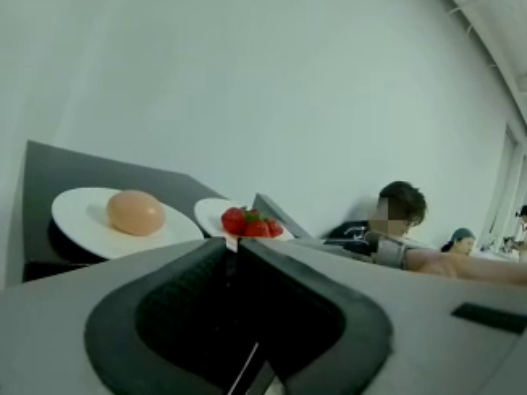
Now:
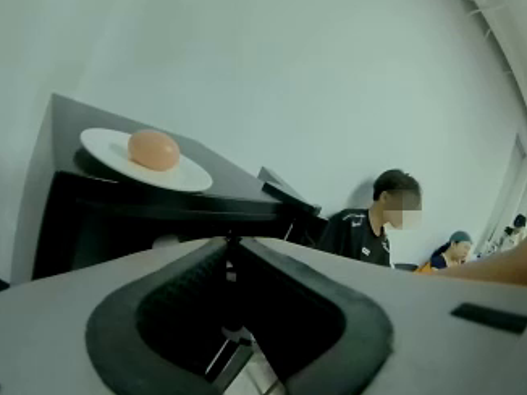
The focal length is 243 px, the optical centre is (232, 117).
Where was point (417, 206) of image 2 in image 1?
[422, 218]
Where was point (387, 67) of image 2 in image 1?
[373, 76]
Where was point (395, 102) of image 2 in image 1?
[384, 110]
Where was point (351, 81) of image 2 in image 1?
[339, 94]
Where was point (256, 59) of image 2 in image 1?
[240, 81]
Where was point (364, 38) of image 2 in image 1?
[348, 49]
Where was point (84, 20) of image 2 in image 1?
[61, 54]
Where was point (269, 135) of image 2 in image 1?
[260, 157]
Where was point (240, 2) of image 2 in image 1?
[219, 24]
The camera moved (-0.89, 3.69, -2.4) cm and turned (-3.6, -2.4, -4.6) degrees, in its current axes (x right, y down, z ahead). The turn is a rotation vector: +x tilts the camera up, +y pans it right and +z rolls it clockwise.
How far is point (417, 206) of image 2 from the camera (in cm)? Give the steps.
Same point in image 1: (422, 218)
Lens distortion: too large to triangulate
Estimated depth ≈ 99.9 cm
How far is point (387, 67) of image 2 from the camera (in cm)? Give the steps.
Same point in image 1: (373, 76)
Lens distortion: too large to triangulate
Estimated depth ≈ 115.6 cm
